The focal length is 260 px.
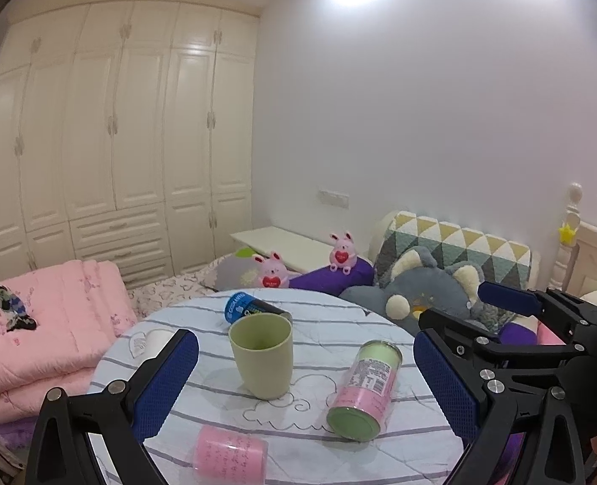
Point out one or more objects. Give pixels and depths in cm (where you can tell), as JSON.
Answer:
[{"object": "pink cup", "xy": [229, 453], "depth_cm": 17.5}, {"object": "pale green cup", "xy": [261, 355], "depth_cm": 26.9}, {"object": "pink quilt", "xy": [44, 316]}, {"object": "round striped table", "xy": [351, 477], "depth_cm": 18.6}, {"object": "blue can", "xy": [248, 310]}]

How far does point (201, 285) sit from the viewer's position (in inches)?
58.49

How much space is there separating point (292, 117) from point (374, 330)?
1668 mm

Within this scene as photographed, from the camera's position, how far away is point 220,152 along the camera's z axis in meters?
2.001

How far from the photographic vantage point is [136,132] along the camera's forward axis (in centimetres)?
149.7

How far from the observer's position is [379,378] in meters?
0.267

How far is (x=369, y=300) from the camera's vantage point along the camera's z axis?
0.925 meters

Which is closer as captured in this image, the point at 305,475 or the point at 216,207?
the point at 305,475

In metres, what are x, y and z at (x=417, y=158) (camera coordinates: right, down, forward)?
(0.575, -0.416, 1.131)

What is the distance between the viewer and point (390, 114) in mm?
1181

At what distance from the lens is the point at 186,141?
1.785m

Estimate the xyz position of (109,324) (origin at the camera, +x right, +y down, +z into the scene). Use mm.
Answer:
(-694, 286, 735)

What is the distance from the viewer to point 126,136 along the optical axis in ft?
4.775

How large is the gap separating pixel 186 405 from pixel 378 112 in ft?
4.755

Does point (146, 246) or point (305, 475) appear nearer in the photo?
point (305, 475)

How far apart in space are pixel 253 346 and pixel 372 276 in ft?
2.848

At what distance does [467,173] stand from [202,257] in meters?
2.004

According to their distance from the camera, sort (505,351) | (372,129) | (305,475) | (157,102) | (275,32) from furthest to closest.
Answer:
(275,32), (157,102), (372,129), (305,475), (505,351)
